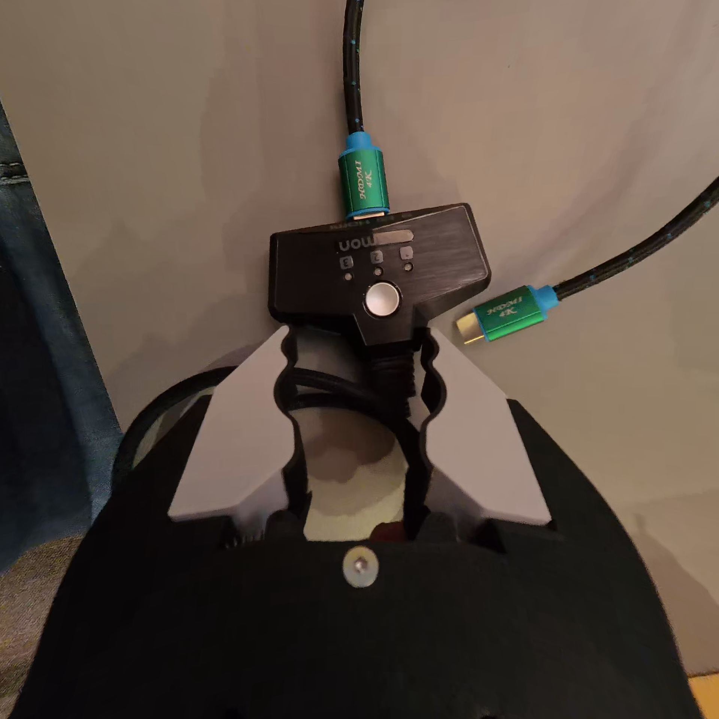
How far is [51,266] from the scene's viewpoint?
176mm

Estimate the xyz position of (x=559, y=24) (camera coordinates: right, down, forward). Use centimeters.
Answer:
(8.9, -14.9, 13.5)

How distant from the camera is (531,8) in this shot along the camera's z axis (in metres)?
0.133

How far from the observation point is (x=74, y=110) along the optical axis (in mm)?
136

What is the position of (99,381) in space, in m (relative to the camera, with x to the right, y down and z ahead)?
(-0.163, 0.014, 0.189)

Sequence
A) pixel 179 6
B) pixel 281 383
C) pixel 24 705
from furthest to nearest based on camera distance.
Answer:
pixel 179 6 > pixel 281 383 > pixel 24 705

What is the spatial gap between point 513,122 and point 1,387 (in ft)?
0.983

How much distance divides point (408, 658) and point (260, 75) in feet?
0.656

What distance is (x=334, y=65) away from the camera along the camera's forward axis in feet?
0.445

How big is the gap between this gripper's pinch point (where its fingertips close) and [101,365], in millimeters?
133

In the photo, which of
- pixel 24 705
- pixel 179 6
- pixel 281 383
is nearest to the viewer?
pixel 24 705

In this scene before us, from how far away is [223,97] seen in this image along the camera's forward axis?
0.137 metres

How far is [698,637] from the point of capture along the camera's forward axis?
0.184 meters

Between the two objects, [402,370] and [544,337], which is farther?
[544,337]

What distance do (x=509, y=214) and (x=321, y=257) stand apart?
9.5cm

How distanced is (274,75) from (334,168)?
0.047 meters

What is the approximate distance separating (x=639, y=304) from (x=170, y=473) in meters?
0.211

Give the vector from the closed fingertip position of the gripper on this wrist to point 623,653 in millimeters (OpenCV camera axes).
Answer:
(38, 58, -109)

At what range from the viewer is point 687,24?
0.444 feet

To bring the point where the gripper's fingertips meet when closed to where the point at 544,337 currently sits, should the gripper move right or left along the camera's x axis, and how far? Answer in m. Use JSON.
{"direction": "right", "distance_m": 0.095}

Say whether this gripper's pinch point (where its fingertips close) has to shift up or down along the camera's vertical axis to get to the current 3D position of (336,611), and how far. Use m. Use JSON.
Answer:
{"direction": "down", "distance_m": 0.052}

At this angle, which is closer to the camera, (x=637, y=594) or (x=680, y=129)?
(x=637, y=594)

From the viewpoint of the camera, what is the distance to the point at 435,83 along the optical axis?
0.451ft

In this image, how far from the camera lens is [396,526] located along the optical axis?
0.159 metres

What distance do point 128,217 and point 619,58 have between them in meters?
0.238

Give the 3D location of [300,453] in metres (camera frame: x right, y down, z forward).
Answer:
(-0.015, 0.024, 0.076)
